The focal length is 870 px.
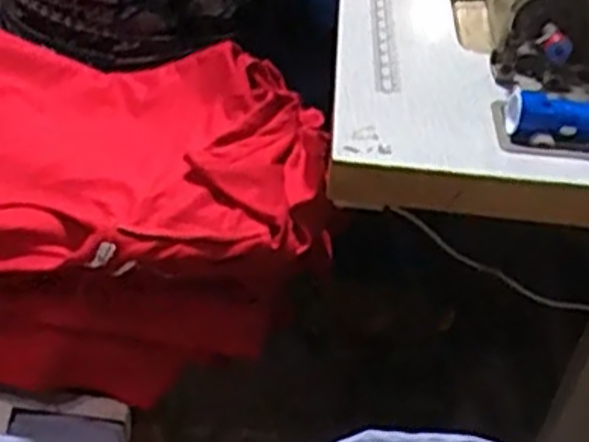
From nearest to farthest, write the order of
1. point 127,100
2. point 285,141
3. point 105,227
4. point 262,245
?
point 105,227 → point 262,245 → point 285,141 → point 127,100

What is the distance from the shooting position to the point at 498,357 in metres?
1.53

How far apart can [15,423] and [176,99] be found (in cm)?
36.5

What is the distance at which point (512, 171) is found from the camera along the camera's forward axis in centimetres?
70.5

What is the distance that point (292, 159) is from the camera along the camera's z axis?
814 millimetres

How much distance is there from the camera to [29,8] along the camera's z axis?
108.4 cm

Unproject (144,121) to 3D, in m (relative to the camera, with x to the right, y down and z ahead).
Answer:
(-0.147, -0.097, 0.860)

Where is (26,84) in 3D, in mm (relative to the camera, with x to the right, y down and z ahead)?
(-267, -136, 877)

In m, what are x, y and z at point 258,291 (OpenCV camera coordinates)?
(-0.033, 0.064, 0.791)

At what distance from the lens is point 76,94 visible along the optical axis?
902 millimetres

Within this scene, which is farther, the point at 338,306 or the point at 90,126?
the point at 338,306

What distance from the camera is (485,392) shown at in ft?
5.16

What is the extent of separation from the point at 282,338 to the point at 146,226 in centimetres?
77.9

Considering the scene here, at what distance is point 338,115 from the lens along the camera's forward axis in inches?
28.85

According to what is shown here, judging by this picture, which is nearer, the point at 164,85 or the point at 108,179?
the point at 108,179

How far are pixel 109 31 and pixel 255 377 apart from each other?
25.70 inches

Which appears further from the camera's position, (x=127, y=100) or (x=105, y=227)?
(x=127, y=100)

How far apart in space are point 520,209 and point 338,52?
241 mm

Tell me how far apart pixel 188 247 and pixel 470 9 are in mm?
433

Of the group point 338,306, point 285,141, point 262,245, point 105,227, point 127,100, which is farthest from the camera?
point 338,306

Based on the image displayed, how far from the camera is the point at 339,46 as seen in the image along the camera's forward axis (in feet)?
2.77

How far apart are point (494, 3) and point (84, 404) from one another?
1.888 feet

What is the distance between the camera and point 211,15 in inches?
44.10
